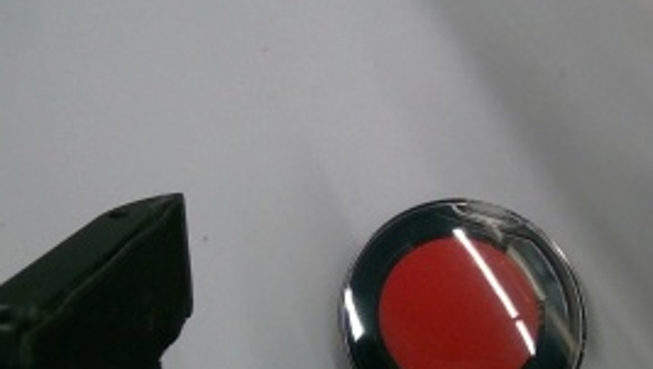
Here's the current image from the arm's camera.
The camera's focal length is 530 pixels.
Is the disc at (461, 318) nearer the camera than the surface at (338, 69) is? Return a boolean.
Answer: true
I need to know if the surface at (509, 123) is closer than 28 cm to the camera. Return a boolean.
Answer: true
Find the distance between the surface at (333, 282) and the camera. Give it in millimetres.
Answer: 150
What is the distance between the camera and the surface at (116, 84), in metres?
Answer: 0.200
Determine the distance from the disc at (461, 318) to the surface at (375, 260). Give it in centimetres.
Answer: 2.7
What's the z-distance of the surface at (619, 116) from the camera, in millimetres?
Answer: 158
